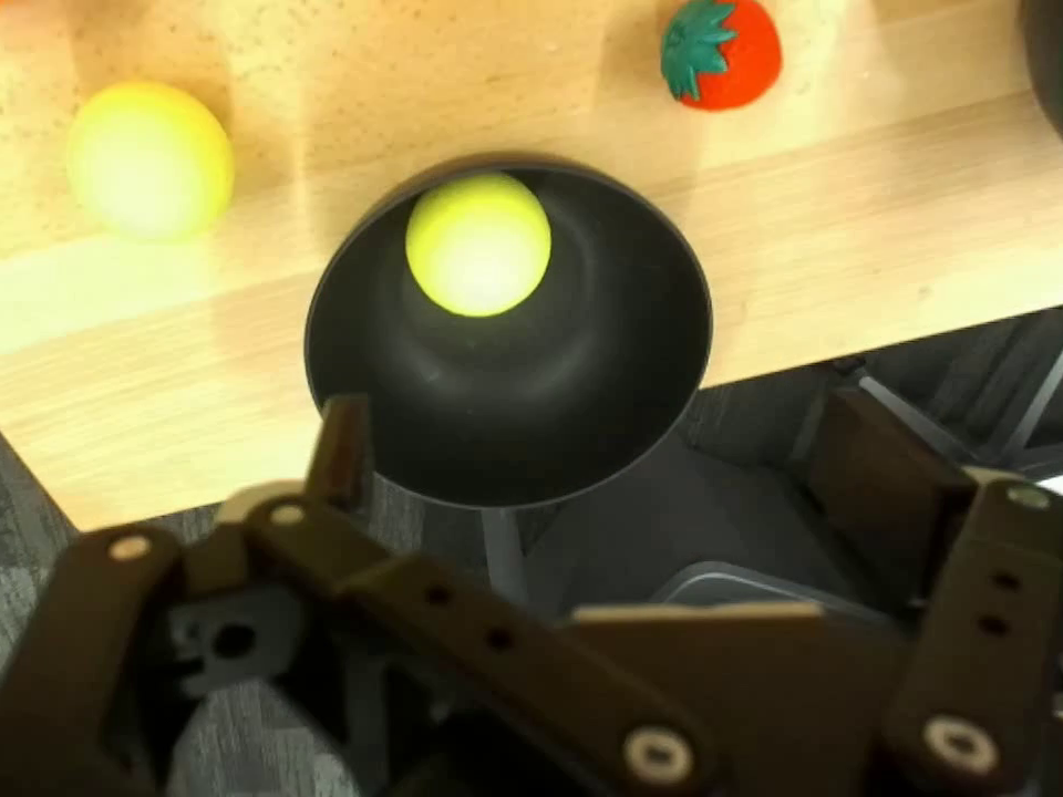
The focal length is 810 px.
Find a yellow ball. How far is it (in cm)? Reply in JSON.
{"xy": [480, 245], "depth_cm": 31.4}
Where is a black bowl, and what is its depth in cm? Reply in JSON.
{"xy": [529, 444], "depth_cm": 40.1}
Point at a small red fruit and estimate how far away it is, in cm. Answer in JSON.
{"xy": [743, 58], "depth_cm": 29.3}
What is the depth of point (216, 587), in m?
0.10
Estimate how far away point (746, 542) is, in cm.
136.1
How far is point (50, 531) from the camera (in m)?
1.60
